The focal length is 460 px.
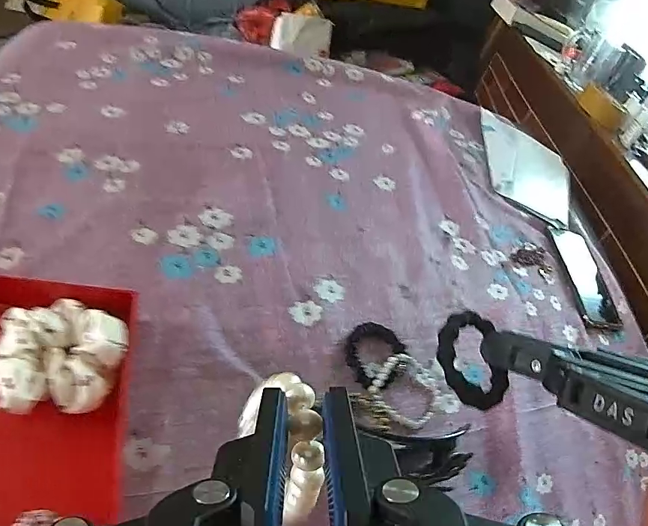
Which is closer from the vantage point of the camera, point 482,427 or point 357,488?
point 357,488

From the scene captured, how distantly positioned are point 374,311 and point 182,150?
0.25 m

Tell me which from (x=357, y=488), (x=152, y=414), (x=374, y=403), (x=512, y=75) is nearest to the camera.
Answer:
(x=357, y=488)

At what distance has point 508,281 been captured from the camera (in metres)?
0.48

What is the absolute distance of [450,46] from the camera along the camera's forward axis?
1.31m

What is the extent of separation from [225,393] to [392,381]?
0.427ft

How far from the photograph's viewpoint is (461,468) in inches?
11.47

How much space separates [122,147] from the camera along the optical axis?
0.42 metres

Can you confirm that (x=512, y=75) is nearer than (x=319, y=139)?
No

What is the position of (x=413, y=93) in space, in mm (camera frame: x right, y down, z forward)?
(142, -268, 688)

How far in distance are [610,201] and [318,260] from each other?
2.093 ft

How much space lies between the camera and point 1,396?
8.59 inches

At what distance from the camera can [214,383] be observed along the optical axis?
0.31 meters

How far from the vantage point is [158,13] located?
1318 millimetres

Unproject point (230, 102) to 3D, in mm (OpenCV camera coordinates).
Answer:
(-113, -197, 531)

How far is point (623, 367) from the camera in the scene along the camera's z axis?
0.20 m

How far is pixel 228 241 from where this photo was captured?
393 mm

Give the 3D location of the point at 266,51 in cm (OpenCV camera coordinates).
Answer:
(-8.4, -32.0, 64.0)

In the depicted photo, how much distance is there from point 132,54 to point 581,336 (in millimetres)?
669

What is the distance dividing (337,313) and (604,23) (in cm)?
126.4

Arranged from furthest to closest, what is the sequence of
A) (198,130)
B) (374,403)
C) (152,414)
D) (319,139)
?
(319,139)
(198,130)
(374,403)
(152,414)

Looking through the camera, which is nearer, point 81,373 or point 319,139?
point 81,373

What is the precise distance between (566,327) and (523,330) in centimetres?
7.5
